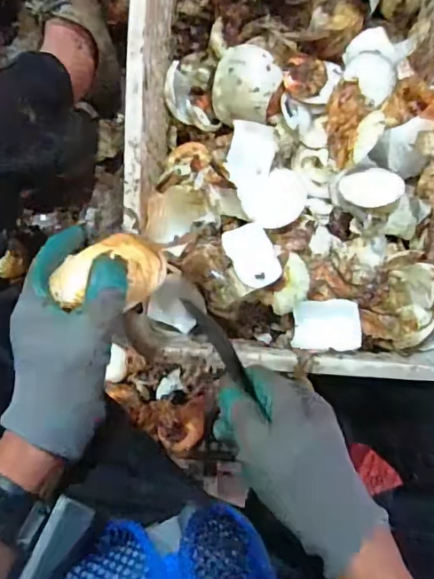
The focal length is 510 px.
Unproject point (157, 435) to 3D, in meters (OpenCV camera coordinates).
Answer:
(-0.090, 0.219, 0.753)

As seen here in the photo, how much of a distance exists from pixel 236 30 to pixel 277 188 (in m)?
0.207

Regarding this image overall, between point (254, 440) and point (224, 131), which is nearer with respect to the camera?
point (254, 440)

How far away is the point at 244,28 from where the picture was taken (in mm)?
620

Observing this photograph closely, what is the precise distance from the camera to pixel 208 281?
519 millimetres

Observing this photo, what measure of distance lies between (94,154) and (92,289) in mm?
437

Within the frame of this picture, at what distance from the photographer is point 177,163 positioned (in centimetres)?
62.5

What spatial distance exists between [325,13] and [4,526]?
2.063 feet

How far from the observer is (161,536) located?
1.211ft

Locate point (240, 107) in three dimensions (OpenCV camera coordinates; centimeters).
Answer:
(2.8, -21.9, 61.3)

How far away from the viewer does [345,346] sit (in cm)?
52.7

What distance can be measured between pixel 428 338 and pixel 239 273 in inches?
9.05

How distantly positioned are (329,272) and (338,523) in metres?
0.281

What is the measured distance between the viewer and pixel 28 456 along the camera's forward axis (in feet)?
1.211

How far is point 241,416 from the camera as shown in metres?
0.383

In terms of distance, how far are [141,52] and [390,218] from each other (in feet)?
1.028

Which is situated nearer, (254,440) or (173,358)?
(254,440)

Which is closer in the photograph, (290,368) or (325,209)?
(290,368)

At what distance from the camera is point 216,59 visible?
643 mm

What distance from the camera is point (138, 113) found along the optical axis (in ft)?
1.599

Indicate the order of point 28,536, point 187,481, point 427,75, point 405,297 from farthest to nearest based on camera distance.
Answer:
point 427,75 > point 405,297 > point 187,481 > point 28,536

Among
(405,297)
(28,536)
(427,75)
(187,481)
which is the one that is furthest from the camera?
(427,75)

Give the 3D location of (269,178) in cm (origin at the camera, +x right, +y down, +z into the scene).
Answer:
(6.1, -12.9, 59.8)
